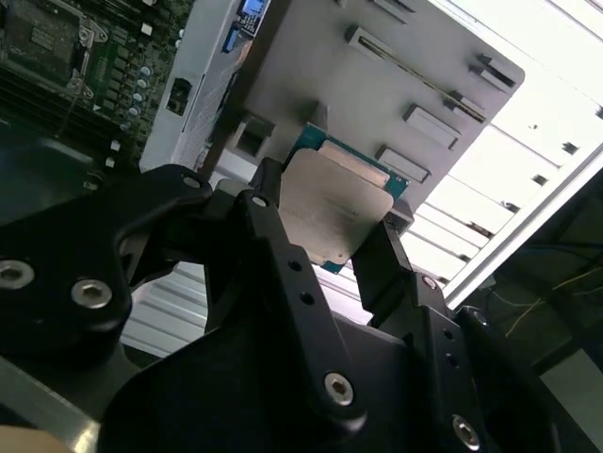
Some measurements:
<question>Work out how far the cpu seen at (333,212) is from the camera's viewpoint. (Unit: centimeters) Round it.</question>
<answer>14 centimeters</answer>
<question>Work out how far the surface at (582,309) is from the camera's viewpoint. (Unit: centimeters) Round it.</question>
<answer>152 centimeters</answer>
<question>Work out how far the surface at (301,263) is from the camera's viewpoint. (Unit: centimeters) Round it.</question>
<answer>9 centimeters</answer>
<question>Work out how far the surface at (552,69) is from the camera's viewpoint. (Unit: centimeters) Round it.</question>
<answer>34 centimeters</answer>
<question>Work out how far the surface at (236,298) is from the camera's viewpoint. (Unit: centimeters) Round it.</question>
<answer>9 centimeters</answer>
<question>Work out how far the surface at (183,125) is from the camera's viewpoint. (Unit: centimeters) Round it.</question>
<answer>21 centimeters</answer>
